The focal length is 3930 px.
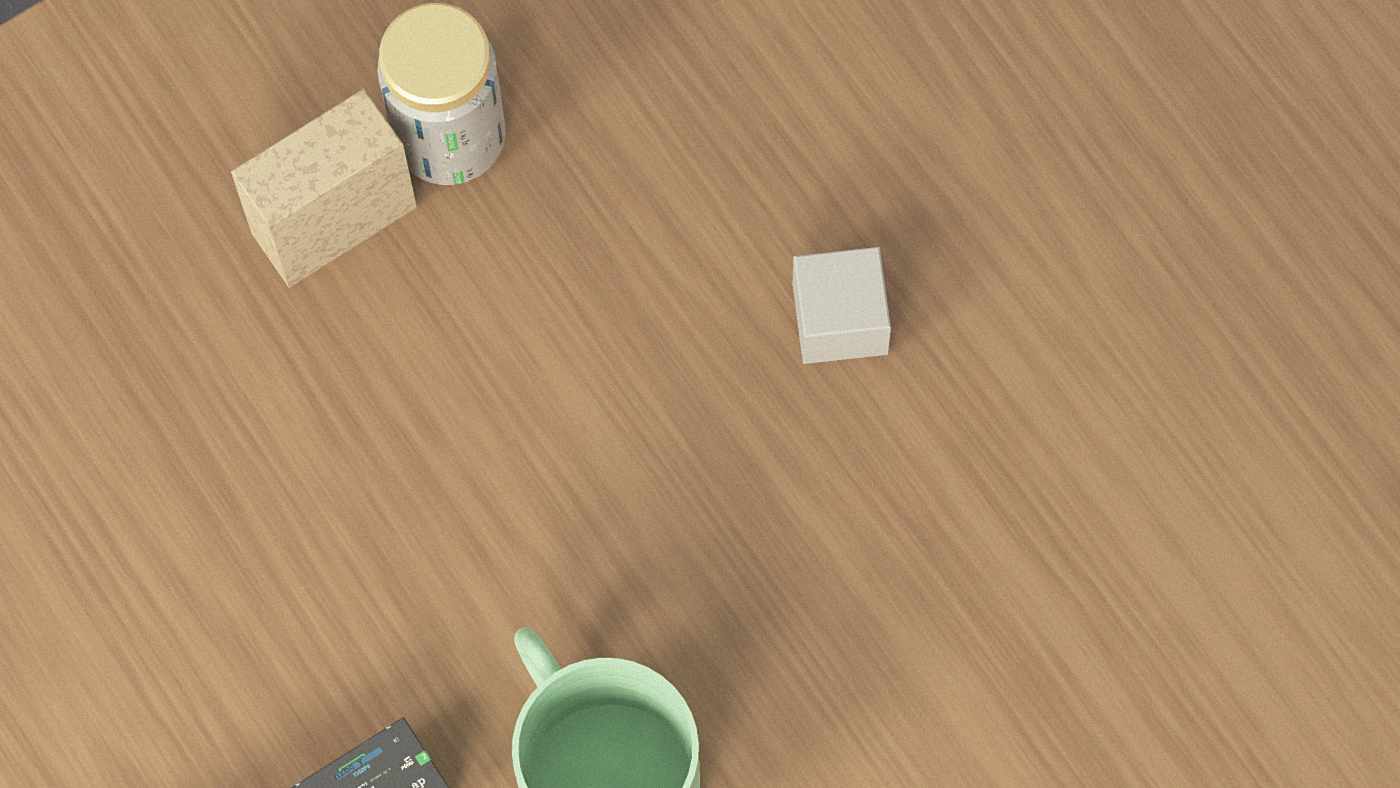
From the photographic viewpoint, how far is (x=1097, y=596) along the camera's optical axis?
2002 millimetres

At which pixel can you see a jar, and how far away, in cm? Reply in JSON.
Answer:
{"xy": [442, 93], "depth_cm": 196.8}

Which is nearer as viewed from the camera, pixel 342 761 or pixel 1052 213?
pixel 342 761

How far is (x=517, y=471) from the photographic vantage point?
202.6 cm

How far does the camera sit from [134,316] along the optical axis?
2.054 metres

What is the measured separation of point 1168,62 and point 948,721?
1.248 ft

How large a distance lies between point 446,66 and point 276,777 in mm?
368

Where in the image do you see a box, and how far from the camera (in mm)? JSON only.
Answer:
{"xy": [325, 187], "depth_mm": 1977}

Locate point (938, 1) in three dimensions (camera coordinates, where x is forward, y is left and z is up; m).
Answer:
(2.105, -0.128, 0.210)

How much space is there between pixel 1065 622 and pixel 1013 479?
3.15 inches

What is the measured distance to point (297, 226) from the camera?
1992 mm

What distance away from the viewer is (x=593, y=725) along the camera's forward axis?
197.9 cm

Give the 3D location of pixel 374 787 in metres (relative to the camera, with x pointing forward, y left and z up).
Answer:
(1.937, 0.161, -0.194)

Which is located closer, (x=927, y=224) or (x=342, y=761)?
(x=342, y=761)

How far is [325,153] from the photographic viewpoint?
6.504 feet

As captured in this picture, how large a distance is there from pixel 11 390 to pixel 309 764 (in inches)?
10.07

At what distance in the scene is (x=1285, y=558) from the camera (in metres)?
2.008

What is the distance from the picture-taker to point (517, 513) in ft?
6.623
